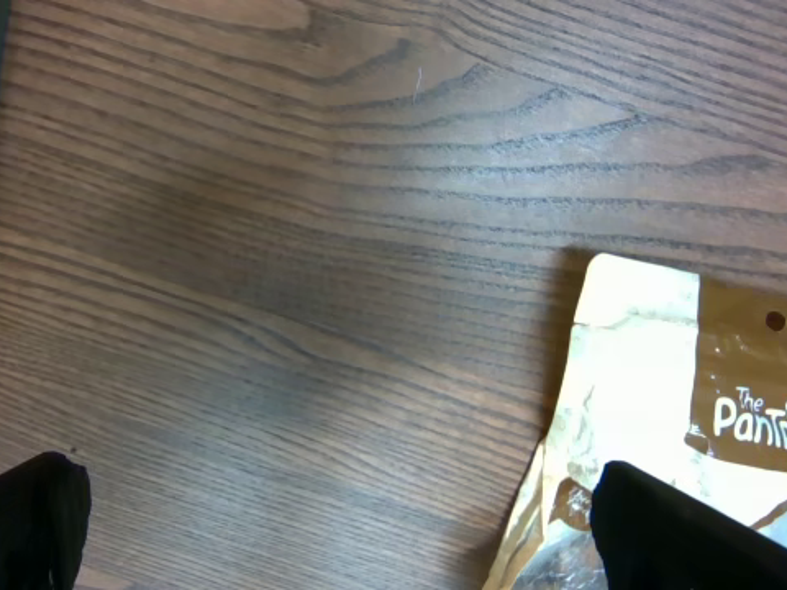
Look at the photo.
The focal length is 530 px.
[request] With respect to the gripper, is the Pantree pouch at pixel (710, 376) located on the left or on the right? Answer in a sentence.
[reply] Aligning the TCP with the Pantree pouch at pixel (710, 376) requires a shift to the right.
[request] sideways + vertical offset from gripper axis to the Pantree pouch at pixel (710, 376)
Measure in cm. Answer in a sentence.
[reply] To center the Pantree pouch at pixel (710, 376) on the tool axis, the gripper moves 13.9cm right and 4.0cm down.
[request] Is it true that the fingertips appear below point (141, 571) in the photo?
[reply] No.
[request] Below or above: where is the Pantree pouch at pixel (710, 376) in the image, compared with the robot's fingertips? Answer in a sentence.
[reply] In the image, the Pantree pouch at pixel (710, 376) is above the robot's fingertips.
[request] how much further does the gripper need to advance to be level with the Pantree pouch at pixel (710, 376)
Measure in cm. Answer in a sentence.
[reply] For the fingertips to be even with the Pantree pouch at pixel (710, 376), the arm must advance 9.1cm.
